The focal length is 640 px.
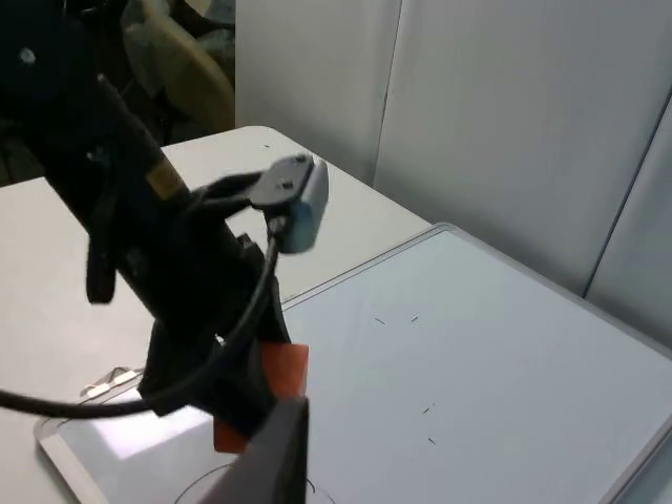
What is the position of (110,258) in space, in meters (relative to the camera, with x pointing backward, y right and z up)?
(-0.314, -0.109, 0.006)

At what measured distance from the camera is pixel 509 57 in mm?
800

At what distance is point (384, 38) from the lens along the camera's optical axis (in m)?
0.943

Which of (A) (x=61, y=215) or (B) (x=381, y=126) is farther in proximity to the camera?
(B) (x=381, y=126)

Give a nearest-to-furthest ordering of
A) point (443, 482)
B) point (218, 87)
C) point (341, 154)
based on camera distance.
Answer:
point (443, 482)
point (341, 154)
point (218, 87)

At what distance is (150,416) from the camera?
0.591 meters

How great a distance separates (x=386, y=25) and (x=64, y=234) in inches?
20.93

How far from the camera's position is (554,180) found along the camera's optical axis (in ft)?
2.654

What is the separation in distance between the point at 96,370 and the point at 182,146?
19.88 inches

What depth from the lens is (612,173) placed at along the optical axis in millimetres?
748

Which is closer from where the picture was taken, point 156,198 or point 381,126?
point 156,198

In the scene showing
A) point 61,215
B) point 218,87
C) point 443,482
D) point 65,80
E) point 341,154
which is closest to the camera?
point 65,80

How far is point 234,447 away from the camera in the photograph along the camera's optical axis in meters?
0.385

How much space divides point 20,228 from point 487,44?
2.081 feet

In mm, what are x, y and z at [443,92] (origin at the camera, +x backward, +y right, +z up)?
(-896, 151, 248)

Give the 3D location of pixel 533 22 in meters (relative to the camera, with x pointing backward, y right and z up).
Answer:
(-0.760, 0.234, 0.292)

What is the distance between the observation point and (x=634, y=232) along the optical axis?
0.752 metres

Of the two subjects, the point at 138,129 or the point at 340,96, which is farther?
the point at 340,96

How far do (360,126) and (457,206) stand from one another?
221 mm

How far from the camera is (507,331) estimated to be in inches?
29.20

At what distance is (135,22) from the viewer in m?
2.370

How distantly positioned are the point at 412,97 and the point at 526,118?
194mm

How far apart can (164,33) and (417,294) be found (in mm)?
1867
